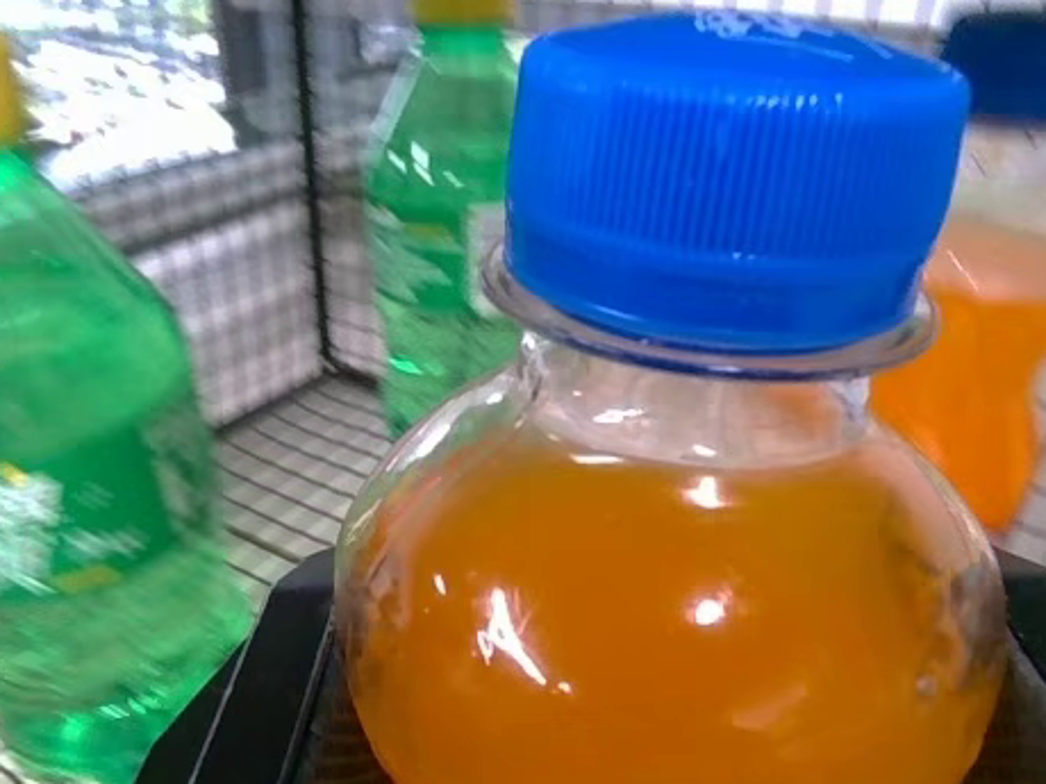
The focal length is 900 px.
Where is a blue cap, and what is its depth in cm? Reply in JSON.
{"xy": [667, 242], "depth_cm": 5.6}
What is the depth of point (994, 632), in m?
0.071
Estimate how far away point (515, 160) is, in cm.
6.1
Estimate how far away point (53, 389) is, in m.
0.159
